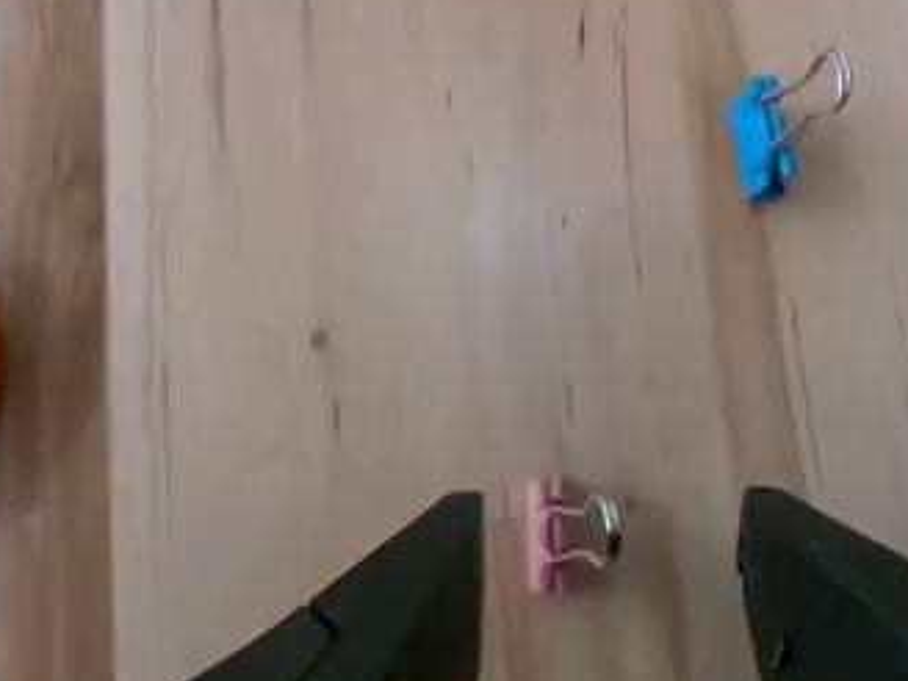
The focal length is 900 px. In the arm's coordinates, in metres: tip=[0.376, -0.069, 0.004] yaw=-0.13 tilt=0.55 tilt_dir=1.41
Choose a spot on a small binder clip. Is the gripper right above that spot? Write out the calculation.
Small binder clip: at (566, 535)
Where the gripper would land: (619, 539)
Gap right in the image ≈ -0.007 m
Gap up in the image ≈ 0.000 m
Image right, in the arm's axes = (cos(yaw), sin(yaw)) = (cos(-0.13), sin(-0.13)) = (0.992, -0.130)
Image up, in the arm's axes = (-sin(yaw), cos(yaw)) = (0.130, 0.992)
Move = gap right · image right + gap up · image up = -0.007 · (0.992, -0.130) + 0.000 · (0.130, 0.992) = (-0.007, 0.001) m
Target = tip + move = (0.376, -0.069) + (-0.007, 0.001) = (0.369, -0.068) m
Distance to move = √((-0.007)² + 0.001²) = 0.007 m
Lined up (within 0.02 m)? 0.007 < 0.02, so yes
